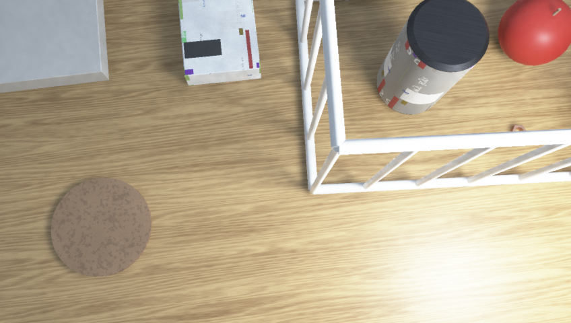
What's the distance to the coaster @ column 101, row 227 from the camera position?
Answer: 0.467 meters
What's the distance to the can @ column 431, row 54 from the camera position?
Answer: 0.385 meters
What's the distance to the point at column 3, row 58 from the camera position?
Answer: 0.476 meters
